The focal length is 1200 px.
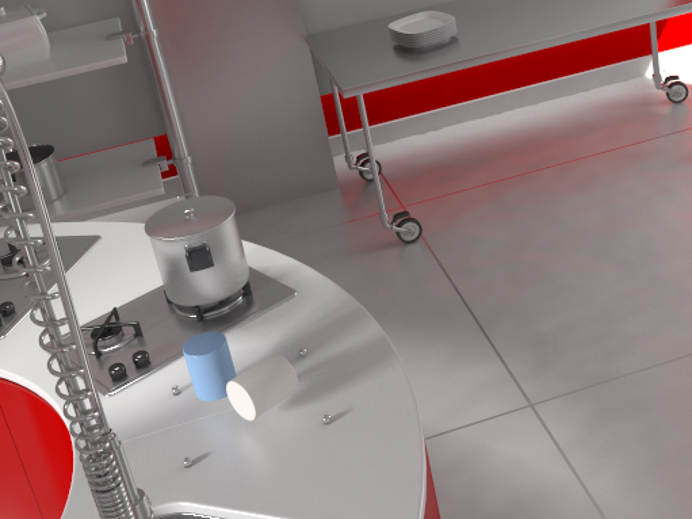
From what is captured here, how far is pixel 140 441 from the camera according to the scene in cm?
223

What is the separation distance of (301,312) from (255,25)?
2482mm

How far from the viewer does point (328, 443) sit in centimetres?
210

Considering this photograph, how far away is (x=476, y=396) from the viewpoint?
11.9ft

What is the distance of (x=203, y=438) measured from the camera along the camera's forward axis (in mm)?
2193

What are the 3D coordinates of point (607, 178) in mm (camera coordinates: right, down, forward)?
(1046, -323, 4734)

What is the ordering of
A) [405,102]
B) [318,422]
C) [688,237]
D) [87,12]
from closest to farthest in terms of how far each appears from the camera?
[318,422] < [688,237] < [87,12] < [405,102]

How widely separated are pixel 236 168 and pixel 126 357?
258cm

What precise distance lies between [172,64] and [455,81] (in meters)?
1.36

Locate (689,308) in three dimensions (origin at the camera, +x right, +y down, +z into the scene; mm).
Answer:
(1109, 161, 3812)

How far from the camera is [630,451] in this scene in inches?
129

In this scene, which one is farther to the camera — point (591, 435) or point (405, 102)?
point (405, 102)

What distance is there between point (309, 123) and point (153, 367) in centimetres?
268

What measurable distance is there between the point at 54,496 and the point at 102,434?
130 centimetres

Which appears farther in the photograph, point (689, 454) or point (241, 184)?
point (241, 184)

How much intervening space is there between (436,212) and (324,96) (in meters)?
0.91

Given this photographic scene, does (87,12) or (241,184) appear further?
(241,184)

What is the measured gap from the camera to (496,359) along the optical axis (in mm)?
3783

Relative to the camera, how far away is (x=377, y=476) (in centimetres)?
200

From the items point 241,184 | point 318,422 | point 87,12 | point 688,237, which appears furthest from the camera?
point 241,184

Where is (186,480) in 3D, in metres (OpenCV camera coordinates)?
(-0.27, 0.37, 2.10)

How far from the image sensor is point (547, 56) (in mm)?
5475

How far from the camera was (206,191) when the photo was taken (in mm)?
5015
